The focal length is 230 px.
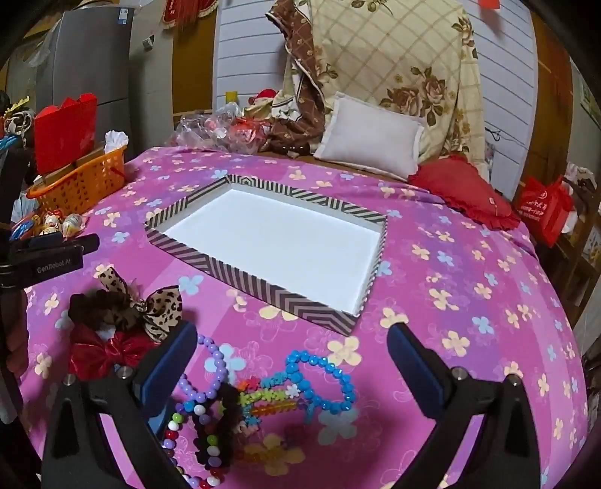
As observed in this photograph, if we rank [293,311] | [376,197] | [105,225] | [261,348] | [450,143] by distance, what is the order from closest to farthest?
1. [261,348]
2. [293,311]
3. [105,225]
4. [376,197]
5. [450,143]

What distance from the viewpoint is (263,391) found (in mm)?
172

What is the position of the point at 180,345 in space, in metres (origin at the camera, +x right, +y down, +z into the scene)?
(-0.047, 0.038, 0.086)

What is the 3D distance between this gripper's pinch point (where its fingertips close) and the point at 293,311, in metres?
0.112

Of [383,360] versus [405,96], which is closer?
[383,360]

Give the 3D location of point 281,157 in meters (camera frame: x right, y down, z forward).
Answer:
(-0.032, -0.398, 0.852)

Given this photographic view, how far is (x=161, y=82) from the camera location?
1.027 m

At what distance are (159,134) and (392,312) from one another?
1.764 metres

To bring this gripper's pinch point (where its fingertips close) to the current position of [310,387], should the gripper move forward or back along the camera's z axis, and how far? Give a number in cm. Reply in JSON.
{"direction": "forward", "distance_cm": 4.2}

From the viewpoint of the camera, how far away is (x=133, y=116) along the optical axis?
122.9 cm

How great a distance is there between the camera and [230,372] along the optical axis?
0.615 ft

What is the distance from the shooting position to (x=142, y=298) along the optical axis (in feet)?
0.792

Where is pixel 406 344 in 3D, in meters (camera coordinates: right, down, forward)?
(0.050, 0.037, 0.085)

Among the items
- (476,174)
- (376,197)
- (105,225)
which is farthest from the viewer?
(476,174)

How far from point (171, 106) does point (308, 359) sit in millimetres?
1636

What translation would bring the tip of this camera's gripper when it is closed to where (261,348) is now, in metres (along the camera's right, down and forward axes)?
(-0.028, 0.052, 0.082)

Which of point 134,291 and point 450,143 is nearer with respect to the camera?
point 134,291

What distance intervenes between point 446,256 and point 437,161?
56.7 cm

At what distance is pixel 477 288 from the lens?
0.286 m

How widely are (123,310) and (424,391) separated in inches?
9.86

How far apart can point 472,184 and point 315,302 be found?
0.697 m

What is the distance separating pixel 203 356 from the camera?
0.197m

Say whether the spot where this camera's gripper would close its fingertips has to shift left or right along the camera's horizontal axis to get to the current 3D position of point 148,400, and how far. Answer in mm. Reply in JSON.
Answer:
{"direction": "left", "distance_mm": 50}

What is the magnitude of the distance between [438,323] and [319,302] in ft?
0.551

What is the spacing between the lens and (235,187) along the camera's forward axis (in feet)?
1.539

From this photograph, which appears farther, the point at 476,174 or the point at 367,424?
the point at 476,174

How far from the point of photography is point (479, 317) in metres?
0.240
